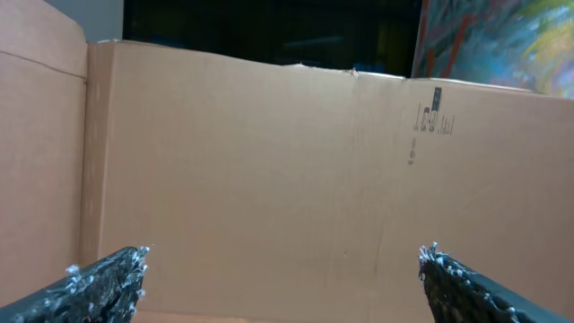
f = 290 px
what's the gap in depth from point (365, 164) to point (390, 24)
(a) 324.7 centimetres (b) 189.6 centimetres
b

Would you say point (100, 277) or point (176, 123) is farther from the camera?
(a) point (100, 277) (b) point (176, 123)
b

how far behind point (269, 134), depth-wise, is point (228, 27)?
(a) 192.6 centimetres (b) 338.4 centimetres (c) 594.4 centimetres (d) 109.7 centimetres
a

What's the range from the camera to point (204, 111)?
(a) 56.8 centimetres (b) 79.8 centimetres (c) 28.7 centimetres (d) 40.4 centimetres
b

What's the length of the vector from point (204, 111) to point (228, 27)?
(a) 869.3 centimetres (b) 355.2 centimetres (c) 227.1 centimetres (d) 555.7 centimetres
c

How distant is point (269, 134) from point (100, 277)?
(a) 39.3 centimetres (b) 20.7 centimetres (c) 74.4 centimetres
c

